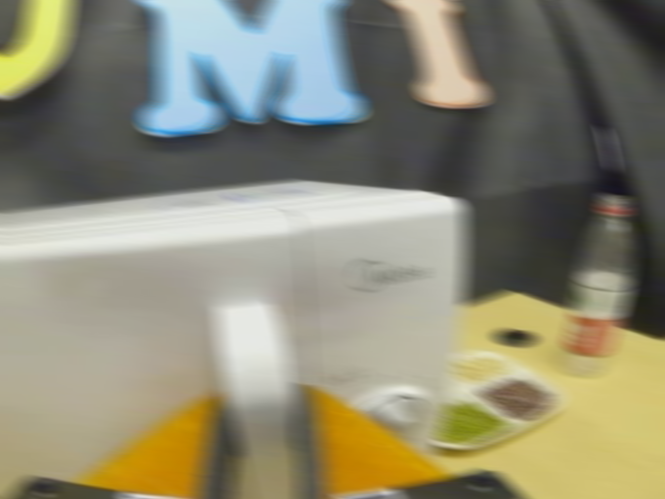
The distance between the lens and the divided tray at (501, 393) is fifteen inches.
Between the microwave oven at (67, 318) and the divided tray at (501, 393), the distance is seventeen inches.
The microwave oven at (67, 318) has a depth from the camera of five inches.
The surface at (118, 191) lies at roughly twenty inches from the camera.
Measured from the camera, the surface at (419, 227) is six inches away.
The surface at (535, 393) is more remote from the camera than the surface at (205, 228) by nine inches.
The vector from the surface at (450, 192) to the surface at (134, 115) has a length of twenty-three inches.
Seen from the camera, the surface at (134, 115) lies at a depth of nineteen inches.
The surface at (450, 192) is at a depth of twenty-eight inches.
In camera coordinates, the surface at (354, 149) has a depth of twenty-five inches.
